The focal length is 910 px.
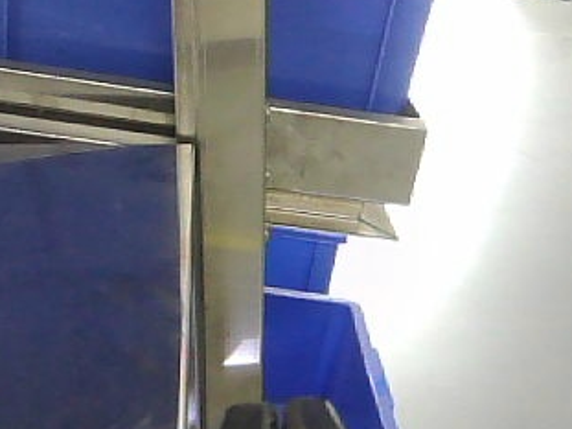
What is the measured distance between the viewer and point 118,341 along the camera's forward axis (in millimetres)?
414

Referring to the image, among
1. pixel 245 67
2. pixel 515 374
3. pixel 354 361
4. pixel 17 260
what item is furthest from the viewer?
pixel 515 374

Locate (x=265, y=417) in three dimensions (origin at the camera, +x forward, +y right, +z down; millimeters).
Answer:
(110, -2, 25)

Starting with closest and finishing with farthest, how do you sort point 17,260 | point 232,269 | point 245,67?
point 17,260 → point 245,67 → point 232,269

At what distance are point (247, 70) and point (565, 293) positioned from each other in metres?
1.606

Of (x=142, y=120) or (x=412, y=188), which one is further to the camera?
(x=412, y=188)

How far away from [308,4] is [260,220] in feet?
0.584

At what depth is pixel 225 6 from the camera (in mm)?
617

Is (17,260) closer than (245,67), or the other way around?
(17,260)

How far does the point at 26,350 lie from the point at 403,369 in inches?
57.28

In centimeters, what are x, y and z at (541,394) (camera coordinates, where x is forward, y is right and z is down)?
(172.0, 48.1, 34.0)

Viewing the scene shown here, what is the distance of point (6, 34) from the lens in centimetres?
71.2

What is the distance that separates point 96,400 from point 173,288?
10.0 centimetres

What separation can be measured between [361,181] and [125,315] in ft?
1.138

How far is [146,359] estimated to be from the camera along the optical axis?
0.400 m

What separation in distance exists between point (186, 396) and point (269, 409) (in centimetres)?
27.8

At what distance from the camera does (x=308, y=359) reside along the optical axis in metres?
1.217

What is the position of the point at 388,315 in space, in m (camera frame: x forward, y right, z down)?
(1.969, 0.223, 0.220)

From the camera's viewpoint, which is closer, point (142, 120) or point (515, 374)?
point (142, 120)

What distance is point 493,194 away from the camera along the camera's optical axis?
2.565m

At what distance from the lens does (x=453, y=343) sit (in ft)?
6.162

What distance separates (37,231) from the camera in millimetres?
517

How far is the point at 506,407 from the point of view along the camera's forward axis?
1.684m
